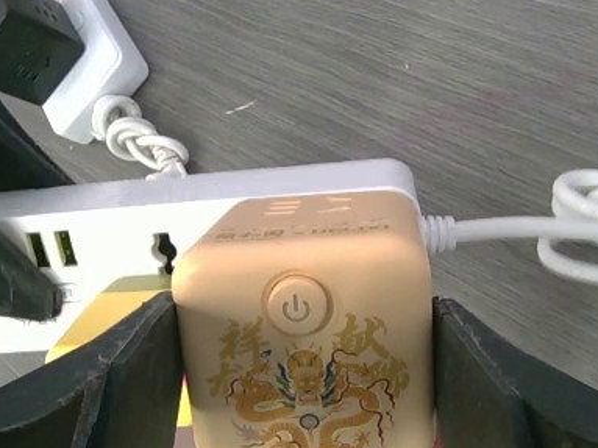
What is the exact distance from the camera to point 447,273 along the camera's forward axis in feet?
0.988

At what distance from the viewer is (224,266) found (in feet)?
0.425

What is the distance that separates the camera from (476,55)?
313 mm

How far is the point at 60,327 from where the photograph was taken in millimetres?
206

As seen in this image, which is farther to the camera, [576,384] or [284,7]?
[284,7]

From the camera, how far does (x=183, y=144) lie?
411 millimetres

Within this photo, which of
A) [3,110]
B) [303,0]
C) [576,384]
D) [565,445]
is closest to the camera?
[565,445]

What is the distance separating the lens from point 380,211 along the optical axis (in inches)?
5.74

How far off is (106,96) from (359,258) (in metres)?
0.345

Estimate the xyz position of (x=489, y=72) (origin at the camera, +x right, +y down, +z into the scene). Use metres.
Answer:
(0.097, -0.077, 0.308)

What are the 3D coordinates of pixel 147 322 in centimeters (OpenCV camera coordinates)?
(-2.9, 1.9, 11.9)

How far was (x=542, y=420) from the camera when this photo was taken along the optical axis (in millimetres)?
72

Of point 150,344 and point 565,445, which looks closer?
point 565,445

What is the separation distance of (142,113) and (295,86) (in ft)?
0.417

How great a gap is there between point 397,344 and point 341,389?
1.6cm

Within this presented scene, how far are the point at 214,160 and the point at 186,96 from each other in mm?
56

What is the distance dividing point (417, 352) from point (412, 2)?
0.856 feet

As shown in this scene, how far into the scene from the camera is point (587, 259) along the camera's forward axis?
268 mm

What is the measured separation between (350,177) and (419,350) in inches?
2.79

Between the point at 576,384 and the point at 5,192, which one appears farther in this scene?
the point at 5,192

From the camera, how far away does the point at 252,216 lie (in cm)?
15.7

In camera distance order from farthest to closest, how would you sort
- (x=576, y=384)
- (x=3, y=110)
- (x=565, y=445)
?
(x=3, y=110)
(x=576, y=384)
(x=565, y=445)

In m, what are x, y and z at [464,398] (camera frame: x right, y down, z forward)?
(0.029, 0.030, 0.104)
